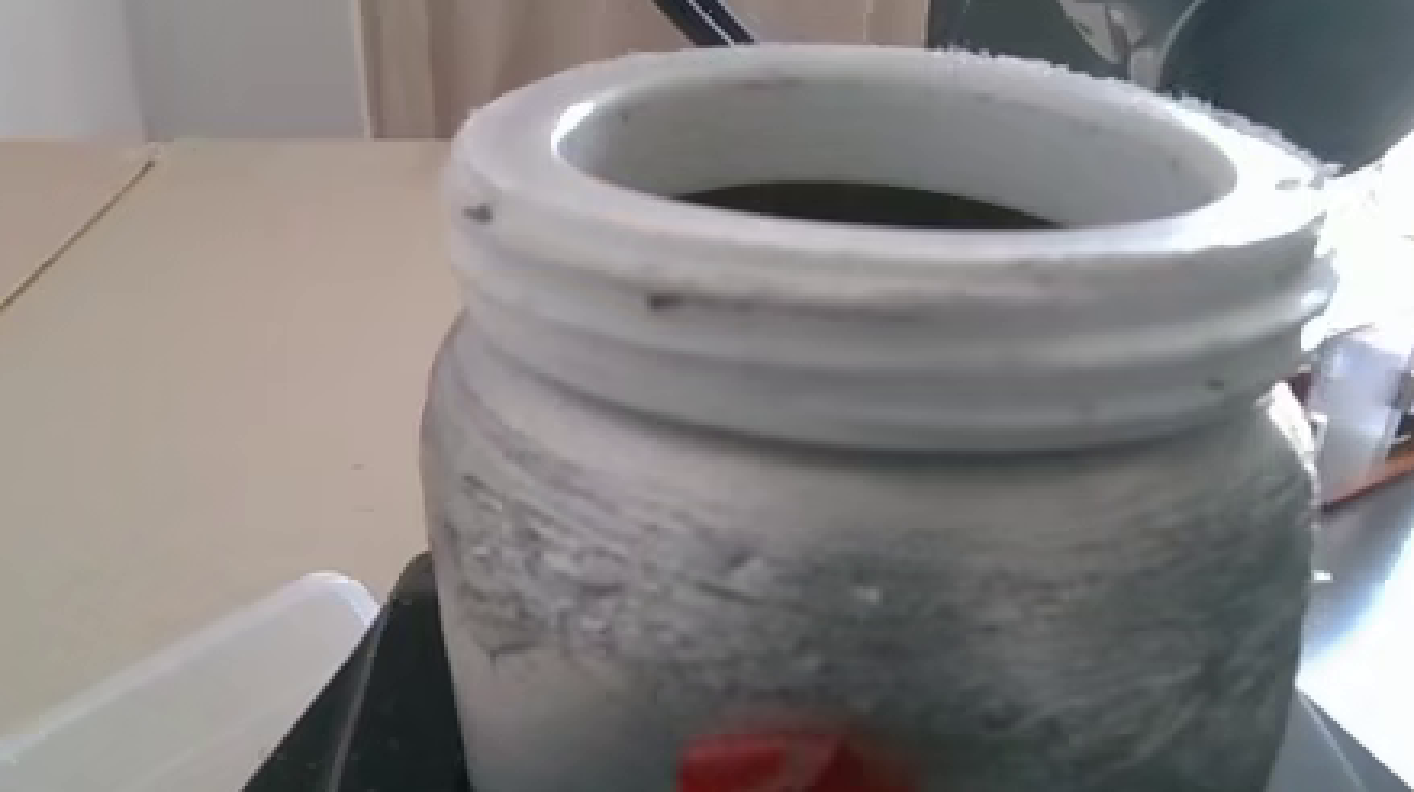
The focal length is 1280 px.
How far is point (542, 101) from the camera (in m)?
0.064
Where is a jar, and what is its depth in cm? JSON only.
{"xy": [803, 484], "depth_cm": 5.2}
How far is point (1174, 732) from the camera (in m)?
0.056
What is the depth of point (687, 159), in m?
0.068
